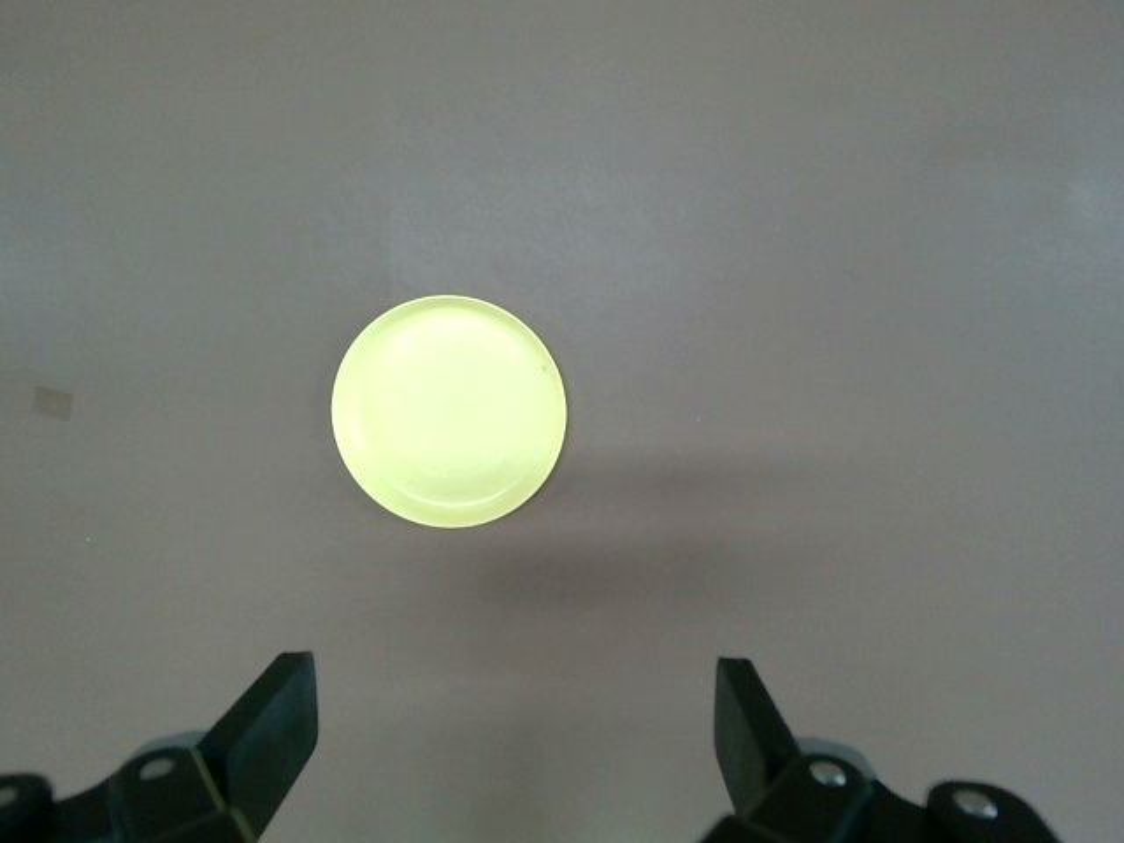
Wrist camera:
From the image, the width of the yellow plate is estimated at 19 cm.
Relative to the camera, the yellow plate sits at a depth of 55 cm.
